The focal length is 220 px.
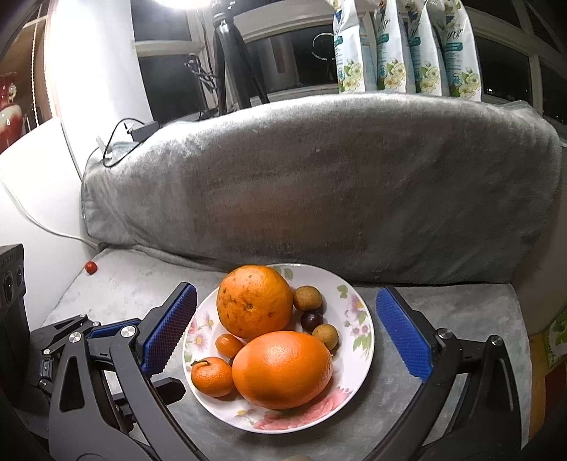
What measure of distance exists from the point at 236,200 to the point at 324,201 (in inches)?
3.44

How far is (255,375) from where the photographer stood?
0.390ft

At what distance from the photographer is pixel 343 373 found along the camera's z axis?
13.9 centimetres

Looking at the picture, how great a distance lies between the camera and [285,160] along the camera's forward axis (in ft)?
0.593

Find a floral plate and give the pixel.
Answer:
(358, 319)

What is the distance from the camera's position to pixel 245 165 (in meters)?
0.194

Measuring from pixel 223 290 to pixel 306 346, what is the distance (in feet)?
0.304

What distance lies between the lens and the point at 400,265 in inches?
8.10

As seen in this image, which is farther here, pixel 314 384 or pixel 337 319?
pixel 337 319

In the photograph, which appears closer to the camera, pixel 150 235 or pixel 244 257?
pixel 244 257

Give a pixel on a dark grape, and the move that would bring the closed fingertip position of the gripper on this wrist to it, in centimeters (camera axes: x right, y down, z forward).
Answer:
[311, 320], offset (2.3, 5.2, 5.8)

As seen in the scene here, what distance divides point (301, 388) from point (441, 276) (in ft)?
0.616

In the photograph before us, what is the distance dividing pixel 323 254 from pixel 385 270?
2.83 inches

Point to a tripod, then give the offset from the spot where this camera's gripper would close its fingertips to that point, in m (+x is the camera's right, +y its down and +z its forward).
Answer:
(227, 53), offset (-0.083, -0.278, 0.104)

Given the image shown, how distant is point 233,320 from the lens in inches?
6.84

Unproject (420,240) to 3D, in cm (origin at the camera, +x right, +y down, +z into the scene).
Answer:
(13.1, 1.6, 18.2)

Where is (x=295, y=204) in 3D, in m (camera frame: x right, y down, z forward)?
(0.010, -0.018, 0.202)

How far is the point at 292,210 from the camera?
0.678 feet

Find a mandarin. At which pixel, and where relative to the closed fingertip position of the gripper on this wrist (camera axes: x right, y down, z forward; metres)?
(212,377), offset (-0.056, 0.080, 0.000)

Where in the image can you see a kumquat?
(229, 346)

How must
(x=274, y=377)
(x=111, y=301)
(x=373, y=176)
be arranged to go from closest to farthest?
(x=274, y=377), (x=373, y=176), (x=111, y=301)

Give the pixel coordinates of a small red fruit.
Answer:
[91, 267]

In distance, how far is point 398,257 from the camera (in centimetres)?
20.1
